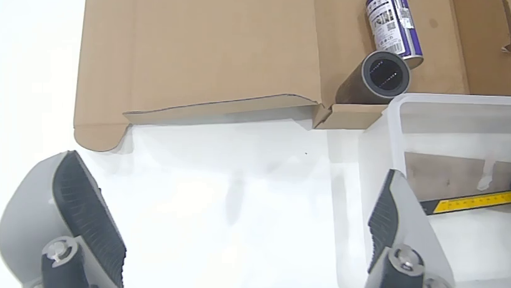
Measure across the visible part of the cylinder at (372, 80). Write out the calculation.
Physical size ≈ 5.0 cm
Endpoints: (372, 52), (372, 103)
Size in the image = 103 - 52 = 51 px
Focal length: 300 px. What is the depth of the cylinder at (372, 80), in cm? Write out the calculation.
Depth = focal length × physical size / size in the image = 300 × 5.0 / 51 = 29.4 cm
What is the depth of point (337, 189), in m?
0.337
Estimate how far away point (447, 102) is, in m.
0.262
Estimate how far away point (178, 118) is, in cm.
31.7
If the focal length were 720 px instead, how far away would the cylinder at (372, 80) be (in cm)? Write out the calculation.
Depth = focal length × physical size / size in the image = 720 × 5.0 / 51 = 70.6 cm
